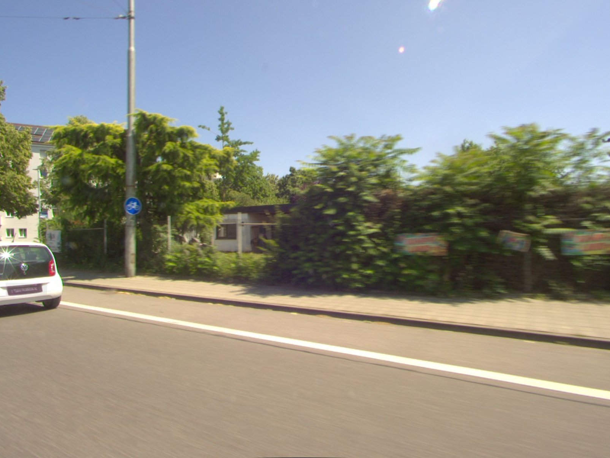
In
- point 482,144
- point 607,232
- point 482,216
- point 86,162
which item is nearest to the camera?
point 607,232

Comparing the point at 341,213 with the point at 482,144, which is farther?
the point at 482,144

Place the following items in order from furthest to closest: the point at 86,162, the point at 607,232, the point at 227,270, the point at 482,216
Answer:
the point at 86,162
the point at 227,270
the point at 482,216
the point at 607,232

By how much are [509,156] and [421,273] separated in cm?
316

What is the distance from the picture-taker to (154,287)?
1105 cm

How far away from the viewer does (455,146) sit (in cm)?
1008

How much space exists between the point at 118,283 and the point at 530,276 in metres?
11.9

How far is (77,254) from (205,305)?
11050 millimetres

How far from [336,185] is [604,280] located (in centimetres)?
640

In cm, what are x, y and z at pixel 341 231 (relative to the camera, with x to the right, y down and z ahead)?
(91, 7, 945)

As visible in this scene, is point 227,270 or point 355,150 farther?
point 227,270

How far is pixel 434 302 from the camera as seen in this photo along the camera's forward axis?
27.6 ft

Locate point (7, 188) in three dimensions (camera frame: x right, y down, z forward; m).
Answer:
(-25.88, -3.35, 32.14)

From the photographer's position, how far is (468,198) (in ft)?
29.9

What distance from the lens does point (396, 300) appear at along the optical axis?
28.4 feet

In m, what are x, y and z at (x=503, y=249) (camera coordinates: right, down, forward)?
(4.59, 0.46, 8.75)

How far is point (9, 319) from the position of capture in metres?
7.02

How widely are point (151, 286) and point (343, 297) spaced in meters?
5.98

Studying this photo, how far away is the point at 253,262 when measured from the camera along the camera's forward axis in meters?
11.4

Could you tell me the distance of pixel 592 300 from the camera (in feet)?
26.9

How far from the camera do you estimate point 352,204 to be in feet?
31.7

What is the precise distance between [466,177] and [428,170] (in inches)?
50.6

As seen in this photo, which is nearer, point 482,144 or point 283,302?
point 283,302
